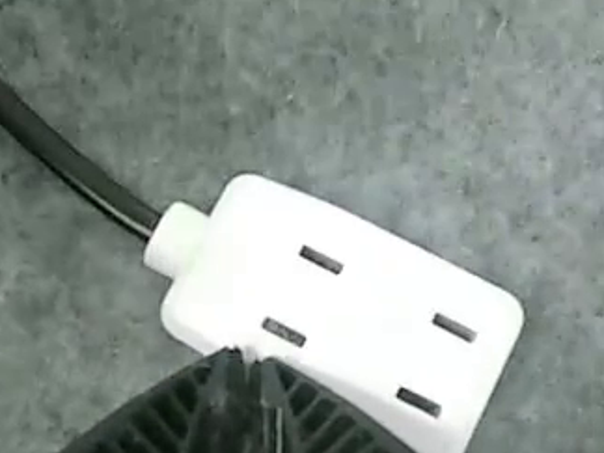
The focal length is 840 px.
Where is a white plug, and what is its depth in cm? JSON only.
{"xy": [282, 276], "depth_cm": 13.5}
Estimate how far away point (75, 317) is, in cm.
14.1
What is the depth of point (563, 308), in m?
0.15
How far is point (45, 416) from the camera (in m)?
0.14
